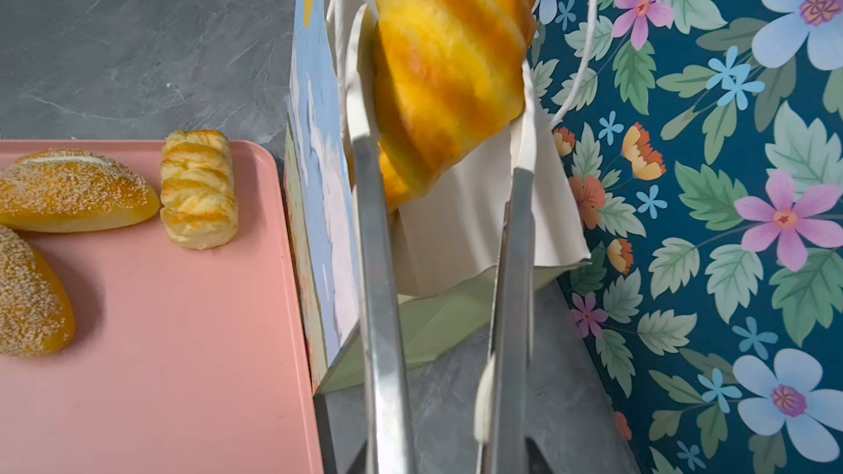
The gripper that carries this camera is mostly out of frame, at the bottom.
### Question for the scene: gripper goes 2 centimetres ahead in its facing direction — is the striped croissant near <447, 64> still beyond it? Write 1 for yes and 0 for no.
1

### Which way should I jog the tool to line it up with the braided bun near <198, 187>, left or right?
Left for the braided bun near <198, 187>.

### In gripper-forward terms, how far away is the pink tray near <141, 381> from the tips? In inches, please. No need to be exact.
About 7 inches, forward only.

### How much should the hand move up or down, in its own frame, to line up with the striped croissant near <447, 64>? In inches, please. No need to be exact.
It's 3 inches up in the gripper's frame.

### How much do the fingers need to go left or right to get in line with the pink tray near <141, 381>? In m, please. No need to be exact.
From here, 0.24 metres to the left.

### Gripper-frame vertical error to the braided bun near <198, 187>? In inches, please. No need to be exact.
Move 1 inch down.

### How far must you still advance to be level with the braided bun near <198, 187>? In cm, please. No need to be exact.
Close to 27 centimetres.

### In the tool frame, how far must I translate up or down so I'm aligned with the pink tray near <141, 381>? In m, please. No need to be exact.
You'd move 0.15 metres down.

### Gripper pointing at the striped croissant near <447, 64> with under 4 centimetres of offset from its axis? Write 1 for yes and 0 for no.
0

